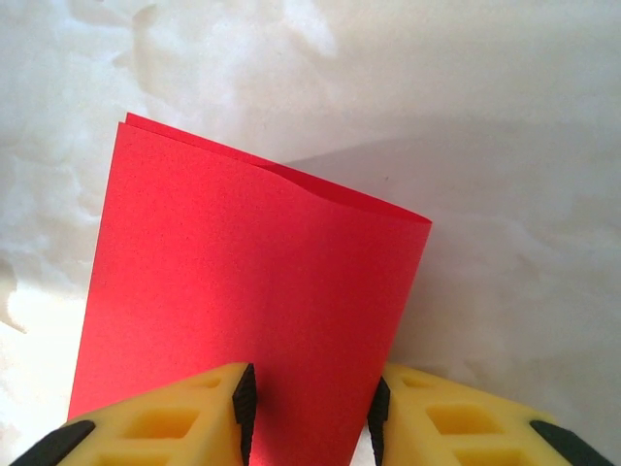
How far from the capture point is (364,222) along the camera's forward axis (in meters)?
0.081

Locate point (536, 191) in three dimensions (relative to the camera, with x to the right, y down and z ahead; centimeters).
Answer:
(4.6, -0.9, 7.8)

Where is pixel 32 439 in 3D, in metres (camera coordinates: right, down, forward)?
(-0.101, 0.073, 0.137)

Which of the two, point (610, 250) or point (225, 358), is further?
point (225, 358)

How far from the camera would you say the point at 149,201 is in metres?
0.107

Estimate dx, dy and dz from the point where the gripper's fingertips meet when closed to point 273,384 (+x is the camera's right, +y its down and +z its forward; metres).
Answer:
(-0.010, 0.002, 0.002)

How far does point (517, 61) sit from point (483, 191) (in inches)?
1.05

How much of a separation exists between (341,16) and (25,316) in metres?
0.138

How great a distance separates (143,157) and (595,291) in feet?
0.374

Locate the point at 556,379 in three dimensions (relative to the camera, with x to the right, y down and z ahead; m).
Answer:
(0.053, 0.030, 0.081)

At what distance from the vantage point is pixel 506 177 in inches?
3.13

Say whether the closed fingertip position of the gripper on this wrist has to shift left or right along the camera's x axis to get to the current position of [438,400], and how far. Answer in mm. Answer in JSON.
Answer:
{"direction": "right", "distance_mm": 23}

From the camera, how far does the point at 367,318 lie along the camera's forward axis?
8.2 centimetres

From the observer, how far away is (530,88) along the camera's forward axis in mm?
76

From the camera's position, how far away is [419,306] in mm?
88

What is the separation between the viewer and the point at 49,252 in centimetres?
12.4

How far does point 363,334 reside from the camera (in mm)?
83

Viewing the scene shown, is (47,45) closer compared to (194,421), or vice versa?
(194,421)

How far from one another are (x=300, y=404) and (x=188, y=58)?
3.61 inches

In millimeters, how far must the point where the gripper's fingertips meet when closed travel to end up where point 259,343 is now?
17

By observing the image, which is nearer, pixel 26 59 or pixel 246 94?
pixel 246 94

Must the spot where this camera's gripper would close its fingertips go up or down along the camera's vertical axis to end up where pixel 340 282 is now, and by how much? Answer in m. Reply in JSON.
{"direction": "up", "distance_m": 0.025}

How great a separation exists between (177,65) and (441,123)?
0.070 m

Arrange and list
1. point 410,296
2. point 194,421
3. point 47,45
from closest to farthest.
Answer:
point 194,421
point 410,296
point 47,45

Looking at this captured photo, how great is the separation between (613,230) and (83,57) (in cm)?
14.0

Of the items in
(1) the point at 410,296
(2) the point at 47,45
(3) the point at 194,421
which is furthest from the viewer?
(2) the point at 47,45

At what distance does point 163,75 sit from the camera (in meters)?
0.102
